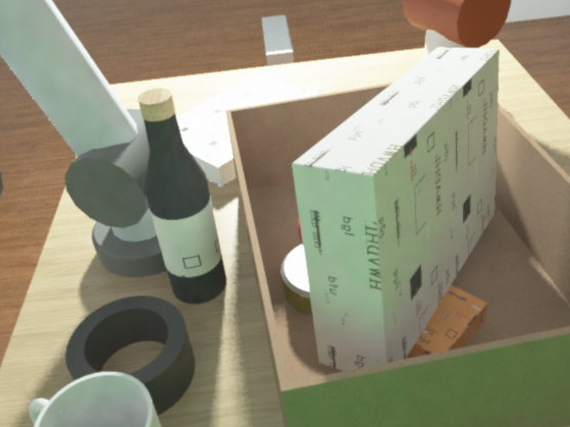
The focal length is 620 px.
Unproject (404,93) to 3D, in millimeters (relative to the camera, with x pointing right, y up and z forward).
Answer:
(102, 103, 527)

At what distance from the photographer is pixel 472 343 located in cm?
58.1

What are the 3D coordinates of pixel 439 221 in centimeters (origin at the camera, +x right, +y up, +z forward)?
(13.3, -0.7, 53.3)

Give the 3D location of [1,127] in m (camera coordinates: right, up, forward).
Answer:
(-1.241, 0.375, 2.679)

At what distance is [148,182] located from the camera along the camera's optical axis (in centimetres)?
57.4

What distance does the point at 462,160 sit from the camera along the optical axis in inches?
21.97

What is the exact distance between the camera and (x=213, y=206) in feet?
2.571

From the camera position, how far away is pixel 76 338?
22.35 inches

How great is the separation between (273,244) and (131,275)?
16.4 centimetres

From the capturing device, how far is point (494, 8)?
0.786 m

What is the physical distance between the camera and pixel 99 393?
484mm

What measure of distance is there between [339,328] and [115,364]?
24.1 cm

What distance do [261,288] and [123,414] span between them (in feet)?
0.494

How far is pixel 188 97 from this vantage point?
1023mm

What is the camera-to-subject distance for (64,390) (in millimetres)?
464
